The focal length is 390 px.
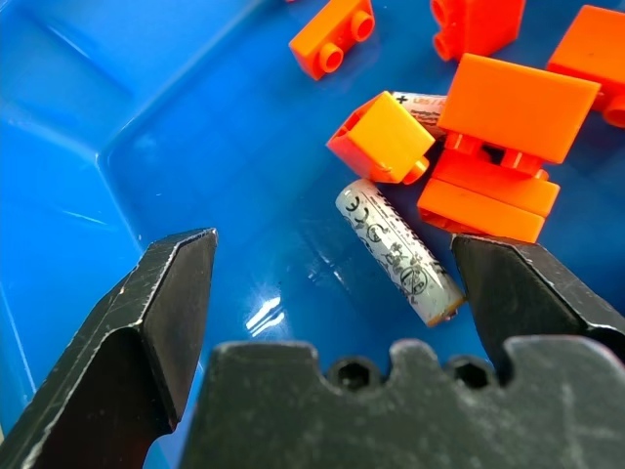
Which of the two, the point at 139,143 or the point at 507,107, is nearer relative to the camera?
the point at 507,107

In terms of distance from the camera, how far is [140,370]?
0.06 m

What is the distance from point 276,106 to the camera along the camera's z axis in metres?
0.17

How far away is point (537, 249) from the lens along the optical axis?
7.7 cm

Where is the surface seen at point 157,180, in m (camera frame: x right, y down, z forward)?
(-0.072, -0.025, 0.184)

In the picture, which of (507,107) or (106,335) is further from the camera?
(507,107)

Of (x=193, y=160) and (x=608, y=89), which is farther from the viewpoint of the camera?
(x=193, y=160)

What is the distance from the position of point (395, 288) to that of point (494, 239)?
4.7 centimetres

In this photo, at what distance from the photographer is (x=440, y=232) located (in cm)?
13.0

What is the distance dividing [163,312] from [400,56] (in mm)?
136

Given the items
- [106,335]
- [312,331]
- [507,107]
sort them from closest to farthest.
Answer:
[106,335]
[507,107]
[312,331]

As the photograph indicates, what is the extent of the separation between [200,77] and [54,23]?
0.202 ft

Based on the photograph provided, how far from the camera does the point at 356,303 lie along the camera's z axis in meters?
0.14

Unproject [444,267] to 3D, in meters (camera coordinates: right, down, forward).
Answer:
(0.045, 0.011, 0.128)

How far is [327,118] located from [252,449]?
0.14 m

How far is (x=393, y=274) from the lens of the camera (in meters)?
0.12

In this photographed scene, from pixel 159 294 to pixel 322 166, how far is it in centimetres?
10.3

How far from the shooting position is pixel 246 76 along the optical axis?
0.18m

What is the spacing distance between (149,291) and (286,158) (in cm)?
10.8

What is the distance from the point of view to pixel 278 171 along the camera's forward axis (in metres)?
0.16

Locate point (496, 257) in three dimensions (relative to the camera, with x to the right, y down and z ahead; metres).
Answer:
(0.041, 0.005, 0.084)

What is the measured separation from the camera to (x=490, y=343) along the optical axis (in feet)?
0.28

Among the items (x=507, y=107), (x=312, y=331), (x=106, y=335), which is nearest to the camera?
(x=106, y=335)
